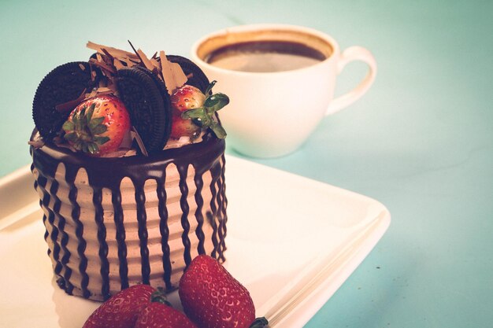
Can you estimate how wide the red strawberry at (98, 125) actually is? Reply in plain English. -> Around 3.3 cm across.
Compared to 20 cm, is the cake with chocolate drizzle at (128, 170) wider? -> no
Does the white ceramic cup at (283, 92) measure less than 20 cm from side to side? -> yes
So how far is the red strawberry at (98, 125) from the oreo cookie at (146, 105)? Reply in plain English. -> My estimate is 2.7 cm.
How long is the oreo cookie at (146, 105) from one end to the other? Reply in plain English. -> I'd say 4.4 cm.
